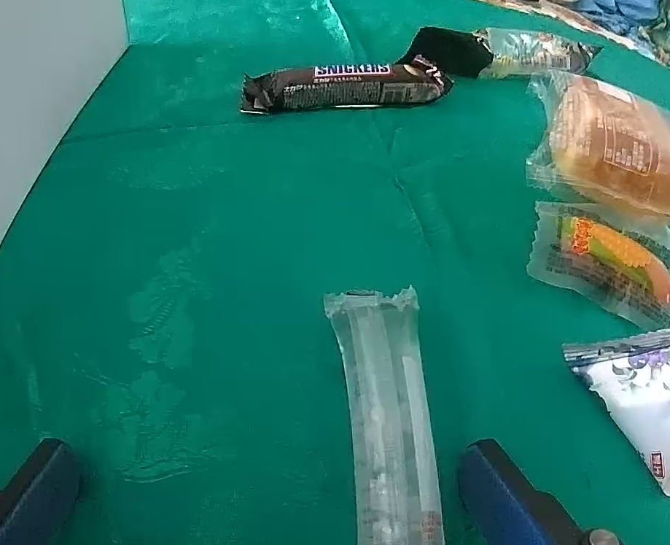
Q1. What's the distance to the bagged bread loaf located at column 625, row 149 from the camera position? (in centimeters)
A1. 16.0 centimeters

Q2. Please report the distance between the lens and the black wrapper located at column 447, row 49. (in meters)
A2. 0.248 meters

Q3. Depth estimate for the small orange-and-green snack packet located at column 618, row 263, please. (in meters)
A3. 0.152 meters

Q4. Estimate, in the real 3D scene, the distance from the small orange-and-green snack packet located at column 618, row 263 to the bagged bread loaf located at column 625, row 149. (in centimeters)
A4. 5.2 centimeters

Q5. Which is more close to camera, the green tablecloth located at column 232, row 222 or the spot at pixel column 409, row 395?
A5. the spot at pixel column 409, row 395

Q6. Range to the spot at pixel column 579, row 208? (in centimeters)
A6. 17.7 centimeters

